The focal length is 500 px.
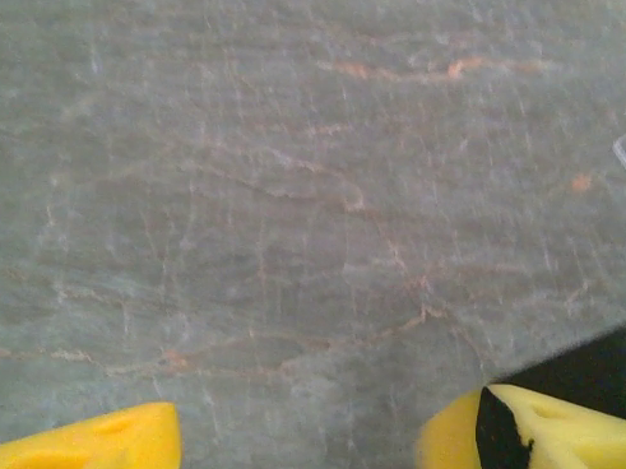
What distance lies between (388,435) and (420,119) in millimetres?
190

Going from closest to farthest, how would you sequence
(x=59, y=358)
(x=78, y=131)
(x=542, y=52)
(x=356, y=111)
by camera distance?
(x=59, y=358) → (x=78, y=131) → (x=356, y=111) → (x=542, y=52)

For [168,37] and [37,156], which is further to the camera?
[168,37]

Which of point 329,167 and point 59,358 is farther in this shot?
point 329,167

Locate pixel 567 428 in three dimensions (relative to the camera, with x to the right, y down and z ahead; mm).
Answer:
(37, 28, 73)

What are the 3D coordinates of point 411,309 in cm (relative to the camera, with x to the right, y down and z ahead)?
(5.0, 3.8, 25.5)

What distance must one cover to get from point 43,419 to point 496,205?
10.00 inches

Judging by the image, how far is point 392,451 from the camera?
0.727 feet

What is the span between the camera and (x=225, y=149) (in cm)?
27.3

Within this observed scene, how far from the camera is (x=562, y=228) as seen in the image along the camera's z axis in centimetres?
30.2

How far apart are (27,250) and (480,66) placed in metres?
0.304

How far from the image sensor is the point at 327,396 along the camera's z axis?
0.741ft

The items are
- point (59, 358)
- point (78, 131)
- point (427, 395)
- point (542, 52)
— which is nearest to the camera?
point (59, 358)

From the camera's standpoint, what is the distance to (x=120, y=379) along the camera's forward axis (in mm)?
211

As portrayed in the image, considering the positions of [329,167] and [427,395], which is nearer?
[427,395]

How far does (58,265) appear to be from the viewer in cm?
22.6

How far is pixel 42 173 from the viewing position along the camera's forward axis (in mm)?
243

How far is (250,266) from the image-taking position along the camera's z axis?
9.67 inches

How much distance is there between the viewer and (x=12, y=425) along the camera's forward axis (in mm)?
195

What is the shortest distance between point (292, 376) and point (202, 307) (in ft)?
0.170

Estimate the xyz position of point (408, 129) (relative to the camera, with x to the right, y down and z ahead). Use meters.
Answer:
(0.059, -0.065, 0.310)

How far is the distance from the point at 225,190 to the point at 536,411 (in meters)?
0.206

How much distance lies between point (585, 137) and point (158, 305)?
30.2 cm
